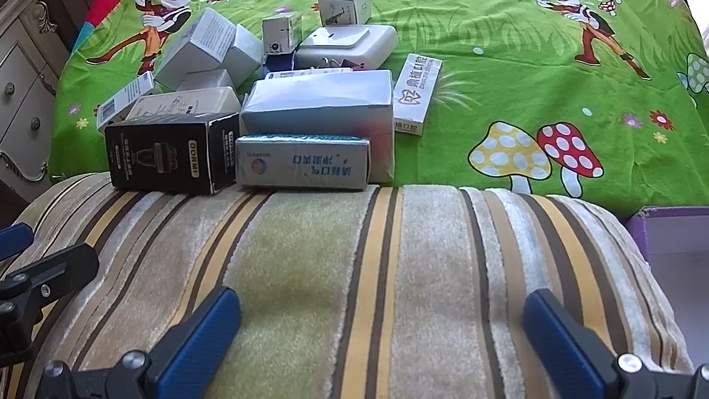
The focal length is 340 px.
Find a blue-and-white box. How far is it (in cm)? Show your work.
Location: (303, 165)
Edge pixels: (302, 189), (303, 135)
Size in the image = √((303 − 302)² + (189 − 135)²) = 54 px
True size ≈ 2.7 cm
Depth = focal length × true size ÷ size in the image = 340 × 2.7 ÷ 54 = 17.0 cm
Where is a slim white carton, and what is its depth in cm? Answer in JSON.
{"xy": [418, 93], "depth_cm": 24.9}
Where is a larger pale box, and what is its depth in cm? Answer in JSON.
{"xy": [322, 104], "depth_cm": 18.1}
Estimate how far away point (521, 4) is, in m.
0.363
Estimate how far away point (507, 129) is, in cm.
25.1
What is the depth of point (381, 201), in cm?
15.5
